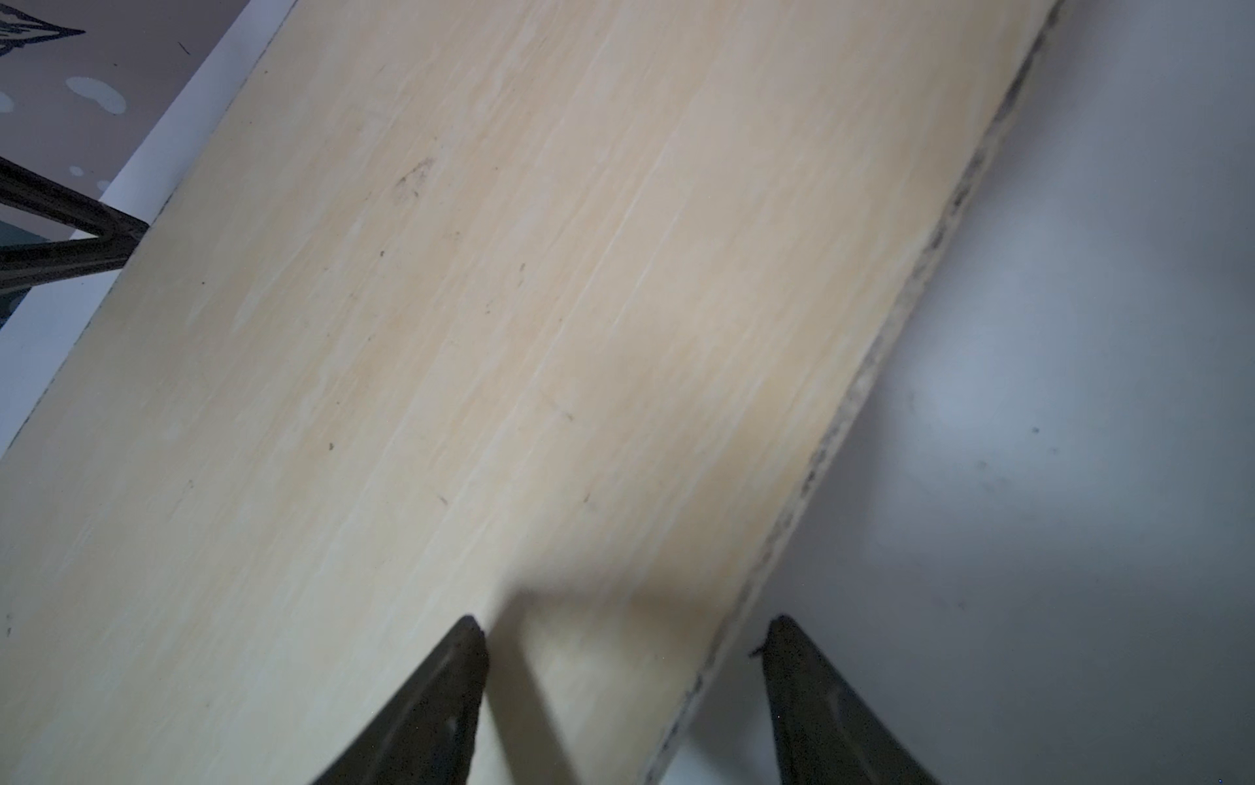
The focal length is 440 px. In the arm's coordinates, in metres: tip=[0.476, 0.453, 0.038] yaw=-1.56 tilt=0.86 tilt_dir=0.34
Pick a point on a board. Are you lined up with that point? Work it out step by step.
Board: at (520, 282)
Spot straight below the gripper: (626, 639)
Error right in the image ≈ -0.023 m
Error up in the image ≈ 0.077 m
Image right, in the arm's axes = (cos(yaw), sin(yaw)) = (cos(-1.56), sin(-1.56)) = (0.011, -1.000)
Image up, in the arm's axes = (-sin(yaw), cos(yaw)) = (1.000, 0.011)
Move = error right * image right + error up * image up = -0.023 * (0.011, -1.000) + 0.077 * (1.000, 0.011) = (0.077, 0.024) m
Goal = tip + move = (0.476, 0.453) + (0.077, 0.024) = (0.553, 0.477) m
Length of the move = sqrt(0.077^2 + 0.024^2) = 0.081 m
Lined up (within 0.02 m)? 0.081 >= 0.02, so no
